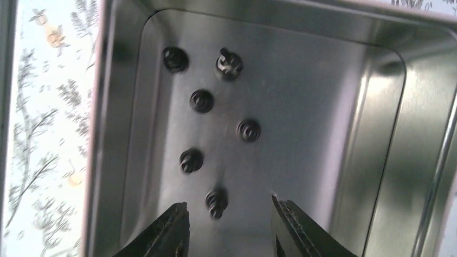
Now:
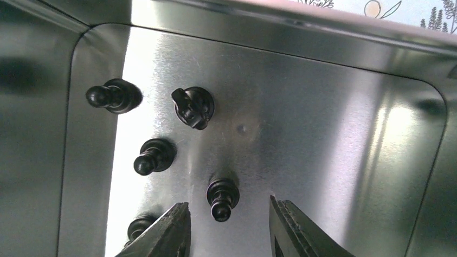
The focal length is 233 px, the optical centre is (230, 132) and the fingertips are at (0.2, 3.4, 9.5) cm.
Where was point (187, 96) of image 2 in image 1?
[228, 52]
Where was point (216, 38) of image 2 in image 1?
[242, 19]
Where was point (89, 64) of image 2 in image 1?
[154, 38]
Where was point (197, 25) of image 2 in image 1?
[232, 9]
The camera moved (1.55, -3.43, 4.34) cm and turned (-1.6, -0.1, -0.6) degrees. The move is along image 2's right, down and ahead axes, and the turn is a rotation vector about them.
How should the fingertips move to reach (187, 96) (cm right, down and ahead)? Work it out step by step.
Match in image 1: (228, 52)
Lens distortion: small
Without the rotation = (228, 52) rotated by (1.6, 0.1, 0.6) degrees = (229, 45)
Shift in y = 45 − 96 = -51 px
Pixels from centre = 45 − 132 = -87 px
Depth = (focal length × move down − pixels from centre × move ahead) ÷ shift = (233 × (-3.43) − (-87) × 4.34) ÷ (-51) = (-799.19 − (-377.58)) ÷ (-51) = -421.61 ÷ (-51) = 8.3 cm
Right of the camera = (x − centre x) × depth ÷ focal length = (187 − 230) × 8.3 ÷ 233 = -1.5 cm
Down from the camera = (y − centre y) × depth ÷ focal length = (96 − 132) × 8.3 ÷ 233 = -1.3 cm
From the fingertips = (right, down, depth) − fingertips = (-1.5, -1.3, 8.3) − (0.2, 3.4, 9.5) = (-1.7, -4.7, -1.2) cm
Between the fingers? no
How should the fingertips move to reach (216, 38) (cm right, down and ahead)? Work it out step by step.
Match in image 1: (242, 19)
Lens distortion: small
Without the rotation = (242, 19) rotated by (1.6, 0.1, 0.6) degrees = (244, 11)
Shift in x = 244 − 216 = 28 px
Pixels from centre = 244 − 230 = 14 px
Depth = (focal length × move right − pixels from centre × move ahead) ÷ shift = (233 × 1.55 − 14 × 4.34) ÷ 28 = (361.15 − 60.76) ÷ 28 = 300.39 ÷ 28 = 10.7 cm
Right of the camera = (x − centre x) × depth ÷ focal length = (216 − 230) × 10.7 ÷ 233 = -0.6 cm
Down from the camera = (y − centre y) × depth ÷ focal length = (38 − 132) × 10.7 ÷ 233 = -4.3 cm
From the fingertips = (right, down, depth) − fingertips = (-0.6, -4.3, 10.7) − (0.2, 3.4, 9.5) = (-0.8, -7.7, 1.2) cm
Between the fingers? no
